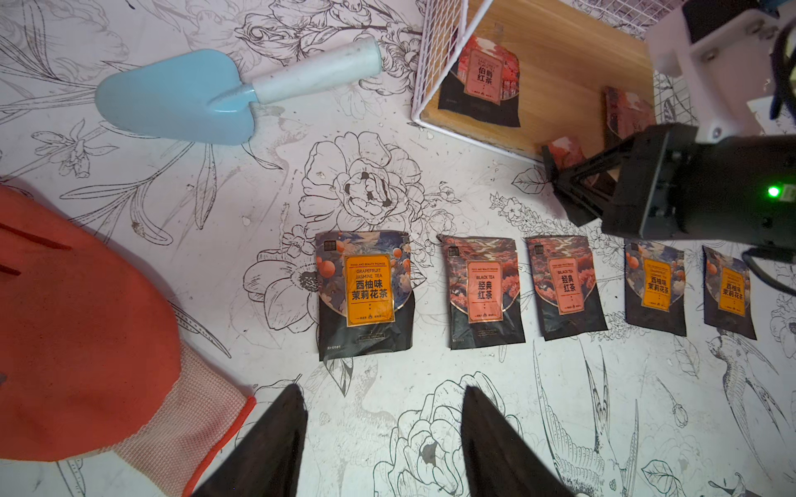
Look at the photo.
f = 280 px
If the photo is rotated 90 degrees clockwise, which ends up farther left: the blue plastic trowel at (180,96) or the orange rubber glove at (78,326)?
the orange rubber glove

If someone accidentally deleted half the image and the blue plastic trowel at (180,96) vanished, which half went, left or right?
left

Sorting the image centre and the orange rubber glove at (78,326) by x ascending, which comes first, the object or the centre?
the object

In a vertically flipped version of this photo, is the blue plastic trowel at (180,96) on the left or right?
left

